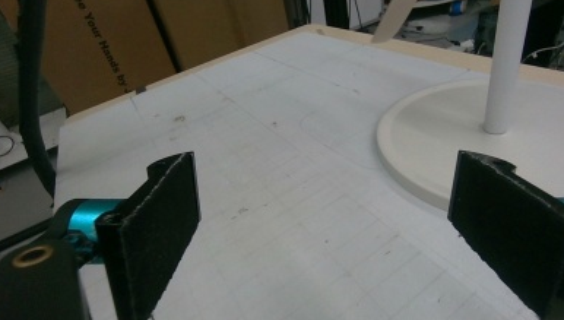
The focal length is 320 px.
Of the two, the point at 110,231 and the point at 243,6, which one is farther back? The point at 243,6, I'd say.
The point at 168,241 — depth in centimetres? Somewhere near 8.2 cm.
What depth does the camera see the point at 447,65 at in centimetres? I'd estimate 42.3 cm.
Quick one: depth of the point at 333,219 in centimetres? 25.2 cm or so.
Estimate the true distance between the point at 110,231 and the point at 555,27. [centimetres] About 194.9 cm.
